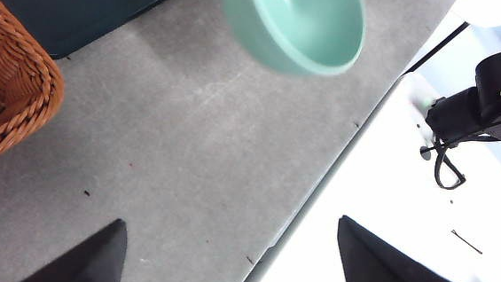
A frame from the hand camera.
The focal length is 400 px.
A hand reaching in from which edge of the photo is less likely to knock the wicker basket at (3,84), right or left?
right

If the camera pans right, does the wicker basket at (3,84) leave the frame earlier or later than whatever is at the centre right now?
earlier

